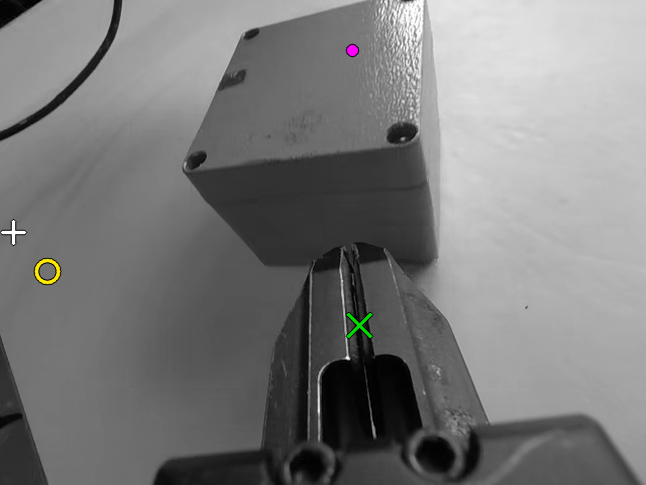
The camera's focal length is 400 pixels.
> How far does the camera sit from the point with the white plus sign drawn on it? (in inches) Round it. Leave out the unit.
9
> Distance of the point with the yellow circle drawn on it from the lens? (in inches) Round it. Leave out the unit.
8
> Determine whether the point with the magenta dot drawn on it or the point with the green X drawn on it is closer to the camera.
point with the green X drawn on it
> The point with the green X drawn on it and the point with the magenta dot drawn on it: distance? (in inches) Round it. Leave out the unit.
4
